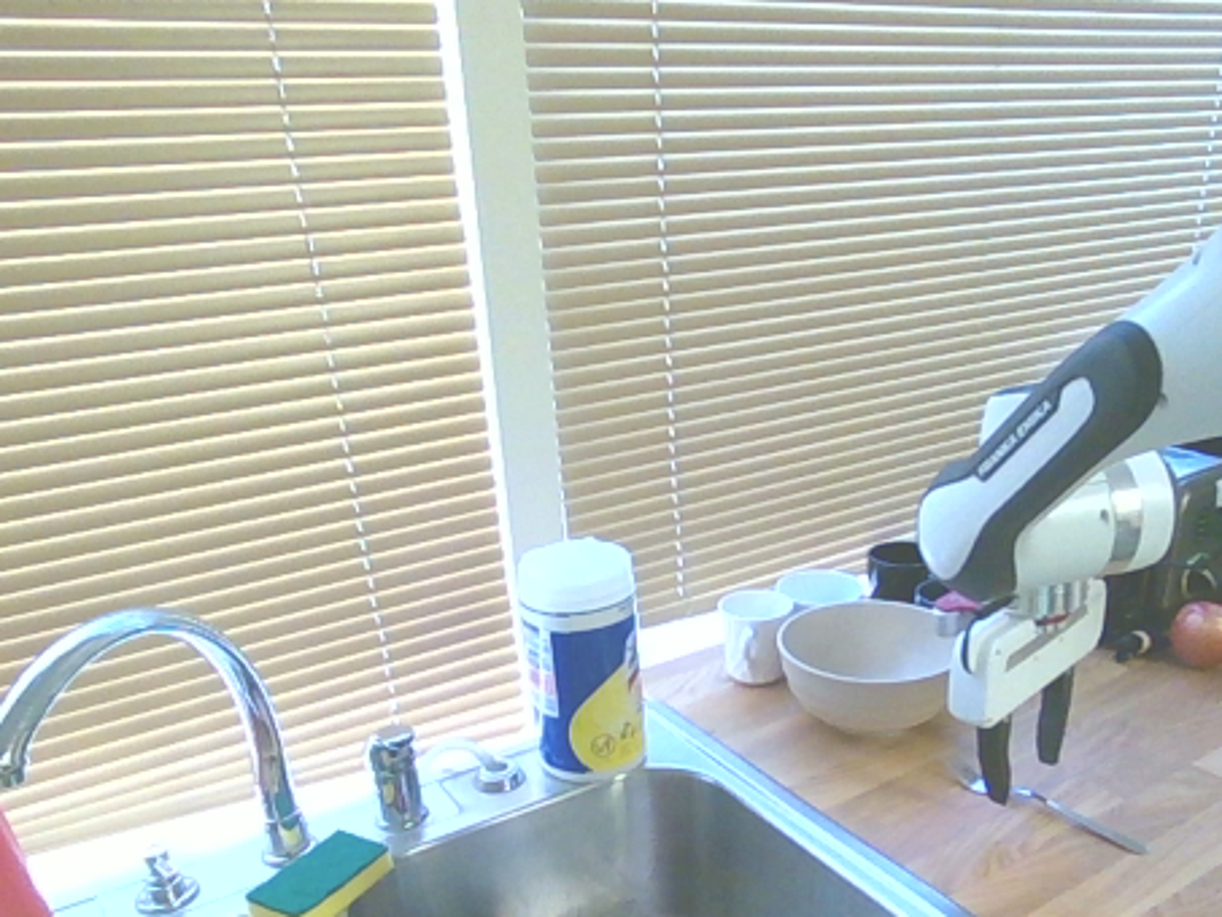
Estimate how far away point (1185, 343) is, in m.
0.537
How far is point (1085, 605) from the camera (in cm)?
91.3
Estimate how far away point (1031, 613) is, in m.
0.832
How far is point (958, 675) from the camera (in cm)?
82.8
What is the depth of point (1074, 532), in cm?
70.4
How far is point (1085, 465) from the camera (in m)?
0.601
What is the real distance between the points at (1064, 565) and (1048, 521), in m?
0.036
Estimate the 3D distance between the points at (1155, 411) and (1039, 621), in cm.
31.6
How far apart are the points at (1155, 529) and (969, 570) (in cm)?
13.1
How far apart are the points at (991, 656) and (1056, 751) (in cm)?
19.4
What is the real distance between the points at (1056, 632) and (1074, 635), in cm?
3.1
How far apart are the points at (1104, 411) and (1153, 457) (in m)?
0.182
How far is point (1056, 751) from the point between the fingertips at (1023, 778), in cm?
4.3
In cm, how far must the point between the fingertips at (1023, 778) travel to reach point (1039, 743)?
4.3
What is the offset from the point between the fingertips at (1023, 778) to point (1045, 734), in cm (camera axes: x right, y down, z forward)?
2.5, -3.6, 1.6
